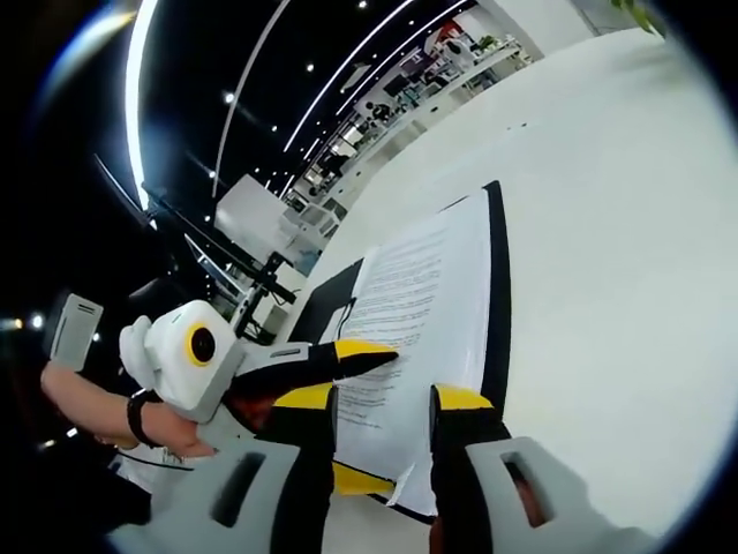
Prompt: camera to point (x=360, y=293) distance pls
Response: about 34 centimeters

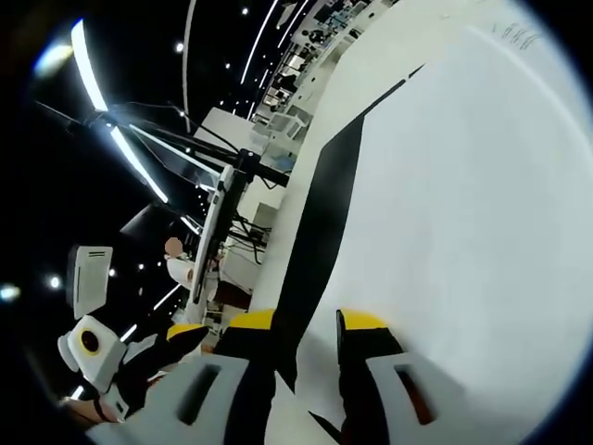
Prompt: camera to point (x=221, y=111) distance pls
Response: about 388 centimeters

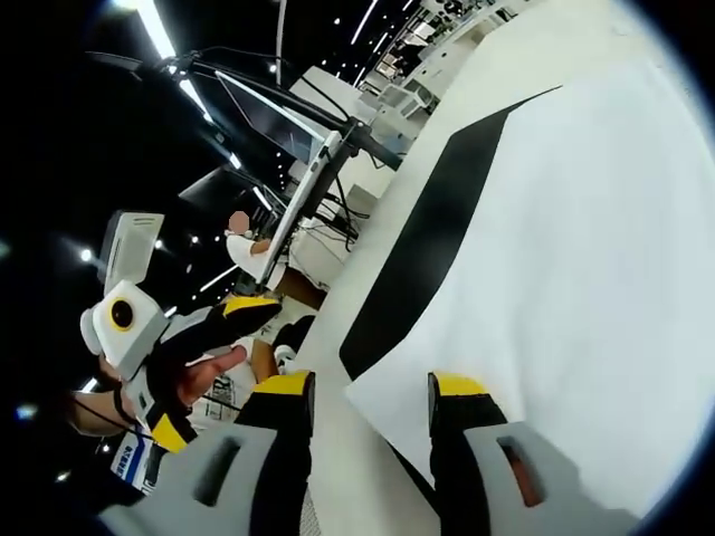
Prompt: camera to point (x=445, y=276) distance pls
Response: about 16 centimeters

